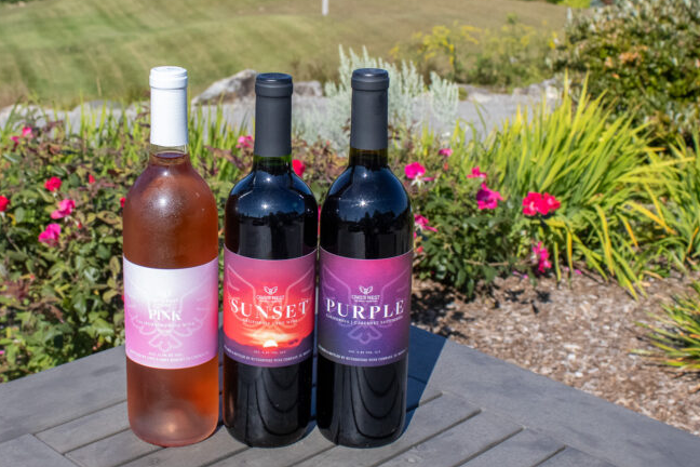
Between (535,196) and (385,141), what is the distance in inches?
112

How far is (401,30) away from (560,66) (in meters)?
21.7

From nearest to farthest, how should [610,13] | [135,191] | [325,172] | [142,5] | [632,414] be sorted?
[135,191], [632,414], [325,172], [610,13], [142,5]

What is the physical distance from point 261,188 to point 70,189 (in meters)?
2.31

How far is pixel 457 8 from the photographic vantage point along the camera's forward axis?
34917mm

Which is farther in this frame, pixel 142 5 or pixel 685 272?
pixel 142 5

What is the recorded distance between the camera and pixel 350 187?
4.48 ft

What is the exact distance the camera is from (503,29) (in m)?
15.1

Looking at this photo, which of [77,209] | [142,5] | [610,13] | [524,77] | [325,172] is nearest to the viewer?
[77,209]

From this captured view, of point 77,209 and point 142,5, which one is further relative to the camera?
point 142,5

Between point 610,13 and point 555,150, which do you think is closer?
point 555,150

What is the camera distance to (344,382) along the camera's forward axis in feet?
4.76

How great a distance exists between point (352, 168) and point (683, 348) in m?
2.90

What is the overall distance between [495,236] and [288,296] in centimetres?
301

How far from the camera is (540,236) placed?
15.1 ft

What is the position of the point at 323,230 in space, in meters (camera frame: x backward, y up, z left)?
(-1.39, 0.00, 0.04)

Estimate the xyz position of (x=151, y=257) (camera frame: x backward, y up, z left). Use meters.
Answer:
(-1.34, -0.04, 0.31)

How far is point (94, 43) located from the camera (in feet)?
93.3

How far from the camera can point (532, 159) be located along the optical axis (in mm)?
4706

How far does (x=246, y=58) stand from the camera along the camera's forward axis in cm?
2505

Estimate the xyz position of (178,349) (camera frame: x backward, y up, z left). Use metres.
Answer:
(-1.37, -0.19, 0.28)

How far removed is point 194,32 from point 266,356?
94.3 feet

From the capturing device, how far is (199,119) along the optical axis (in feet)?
16.0
